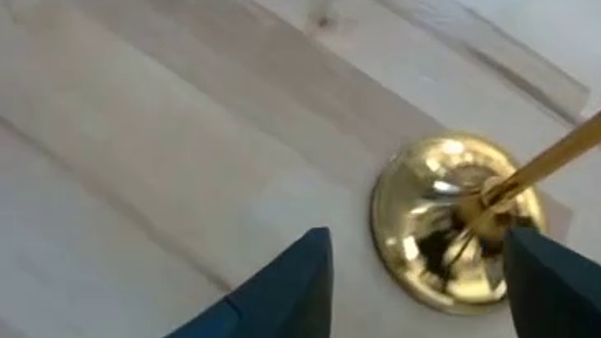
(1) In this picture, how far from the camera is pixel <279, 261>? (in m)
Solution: 0.090 metres
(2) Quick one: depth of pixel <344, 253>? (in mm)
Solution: 184 millimetres
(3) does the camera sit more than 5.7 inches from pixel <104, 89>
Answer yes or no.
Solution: Yes
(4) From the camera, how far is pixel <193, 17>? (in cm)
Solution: 20.8 centimetres
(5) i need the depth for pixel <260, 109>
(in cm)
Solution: 19.8 centimetres
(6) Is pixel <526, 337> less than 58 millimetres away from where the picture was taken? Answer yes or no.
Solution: No
